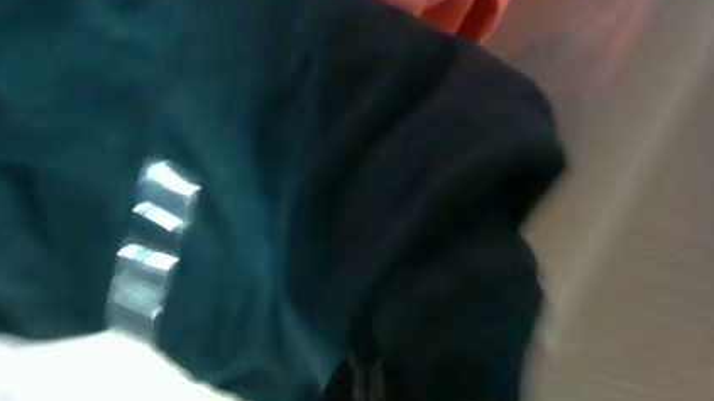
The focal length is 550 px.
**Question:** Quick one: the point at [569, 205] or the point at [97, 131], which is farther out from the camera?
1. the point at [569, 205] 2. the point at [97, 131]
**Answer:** 1. the point at [569, 205]

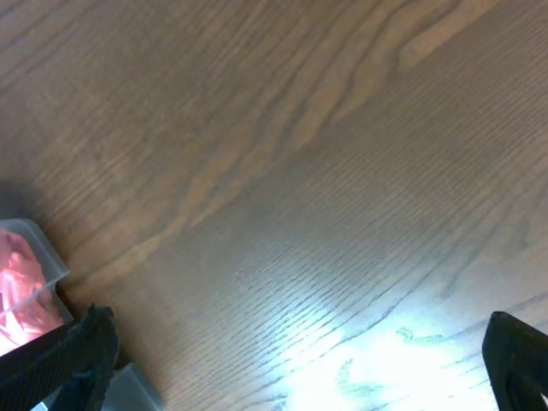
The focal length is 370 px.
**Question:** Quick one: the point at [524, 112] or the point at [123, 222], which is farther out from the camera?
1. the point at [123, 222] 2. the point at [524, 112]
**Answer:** 1. the point at [123, 222]

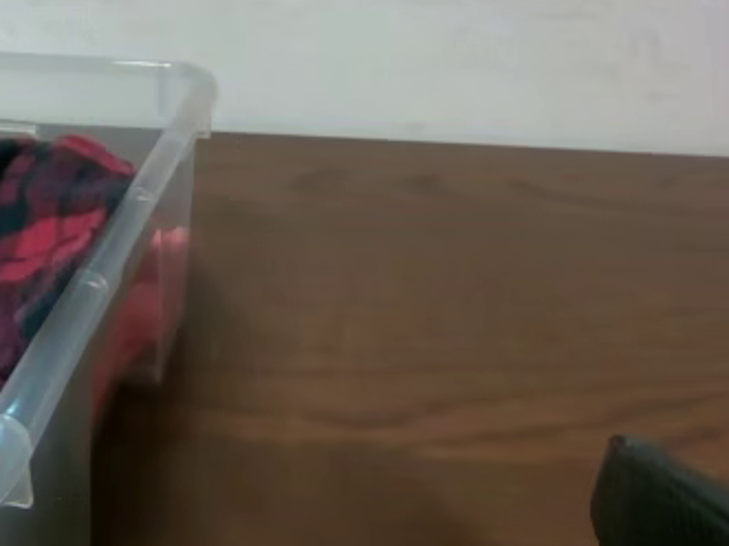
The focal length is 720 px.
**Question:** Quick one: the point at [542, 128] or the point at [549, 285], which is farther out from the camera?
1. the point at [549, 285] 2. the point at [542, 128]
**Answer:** 2. the point at [542, 128]

